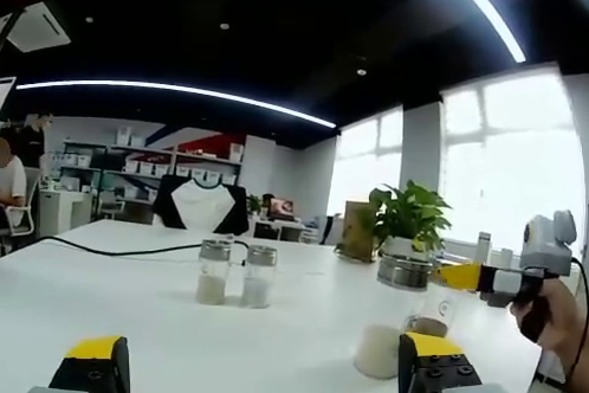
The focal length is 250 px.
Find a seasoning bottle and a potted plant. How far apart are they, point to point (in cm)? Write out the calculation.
Seasoning bottle: at (261, 256), depth ≈ 35.7 cm
Potted plant: at (408, 219), depth ≈ 84.3 cm
Difference across the image ≈ 55.6 cm
Depth difference = 84.3 - 35.7 = 48.6 cm
Distance = √(difference across the image² + depth difference²) = √(55.6² + 48.6²) = 73.8 cm
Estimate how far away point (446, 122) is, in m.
2.089
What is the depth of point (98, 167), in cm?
305.5
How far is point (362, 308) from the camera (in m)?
0.411
